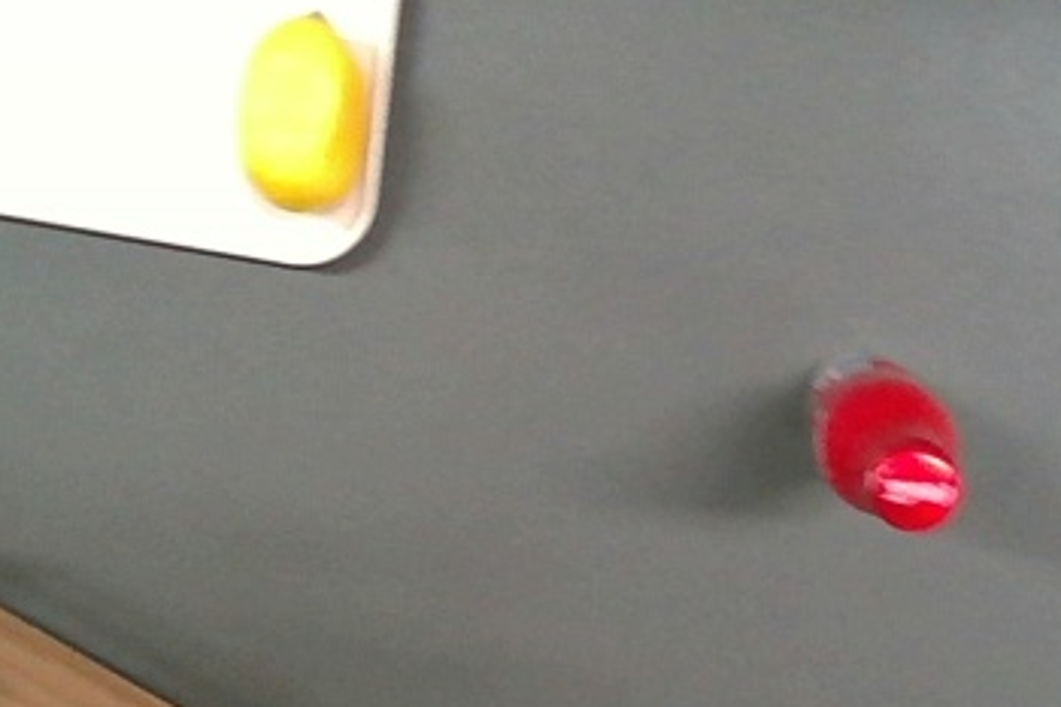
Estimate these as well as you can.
Actual length of the yellow lemon, please. (Unit: cm) Answer: 8.0
How far away from the viewer does the yellow lemon sit, in cm? Answer: 48.9
Measured side to side, is the yellow lemon larger than 3.5 cm? Answer: Yep.
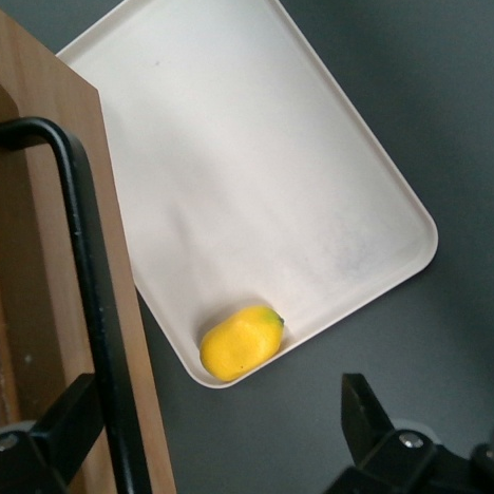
How far away from the viewer does the yellow lemon sit, in cm? Answer: 35.4
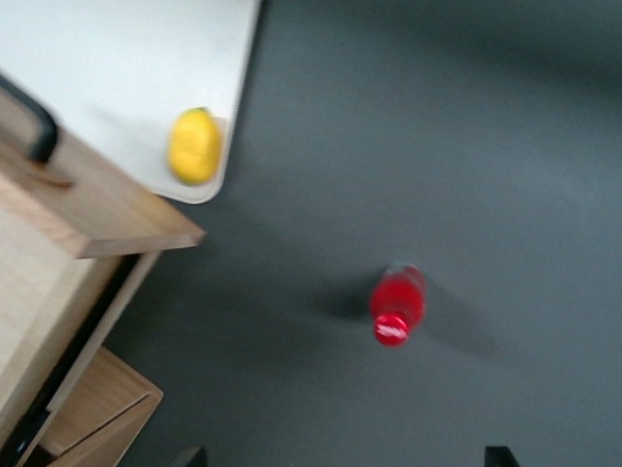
How far away from the viewer does the yellow lemon sit, in cm? Answer: 50.2
